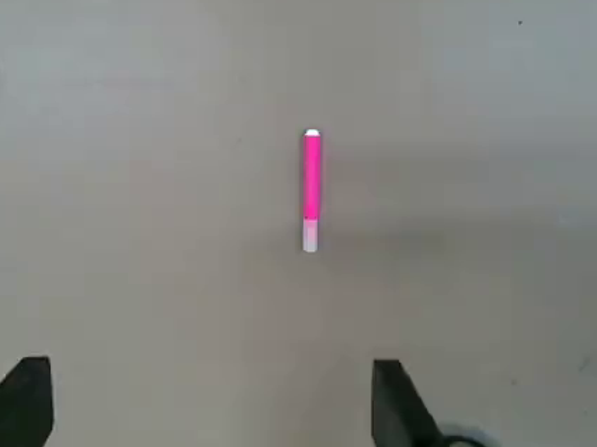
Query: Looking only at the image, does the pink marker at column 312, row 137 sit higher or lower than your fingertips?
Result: higher
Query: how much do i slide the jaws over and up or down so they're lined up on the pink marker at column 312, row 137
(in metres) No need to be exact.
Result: right by 0.07 m, up by 0.05 m
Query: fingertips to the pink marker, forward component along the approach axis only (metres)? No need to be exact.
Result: 0.43 m
